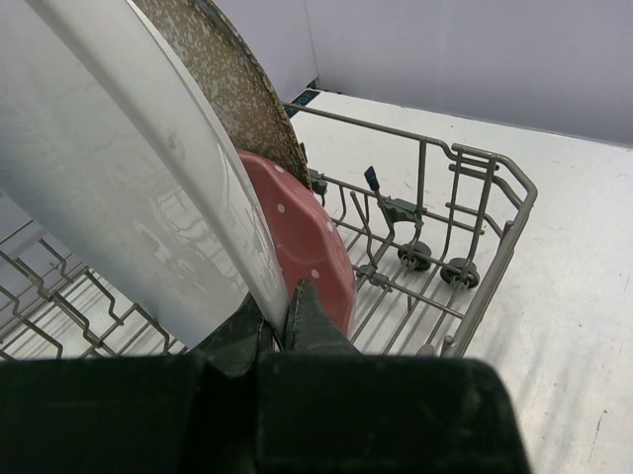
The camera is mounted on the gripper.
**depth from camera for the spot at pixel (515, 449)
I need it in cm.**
It's about 3 cm away.

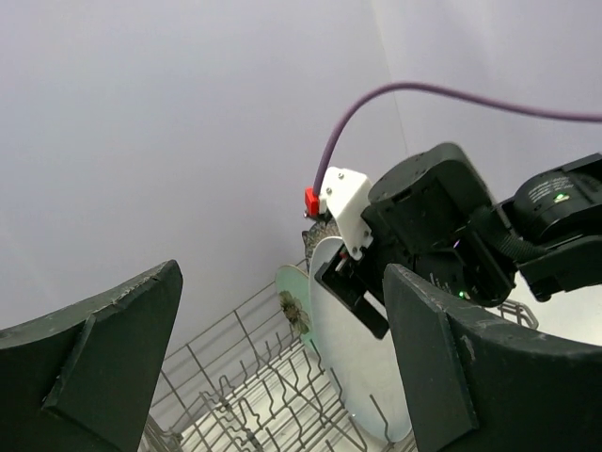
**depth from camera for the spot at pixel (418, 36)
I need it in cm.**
It's about 78 cm away.

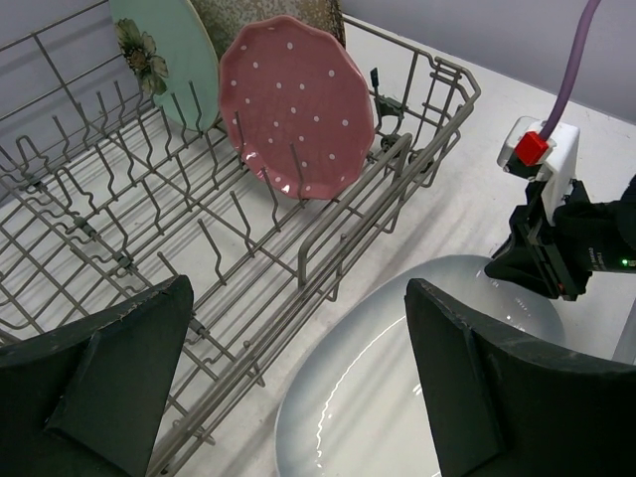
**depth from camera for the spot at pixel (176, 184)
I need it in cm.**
It's about 51 cm away.

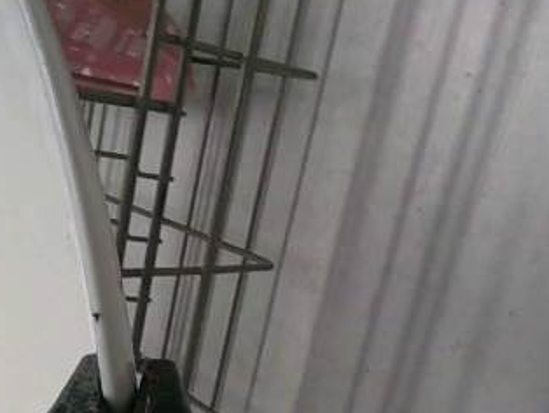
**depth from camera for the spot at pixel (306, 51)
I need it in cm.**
It's about 44 cm away.

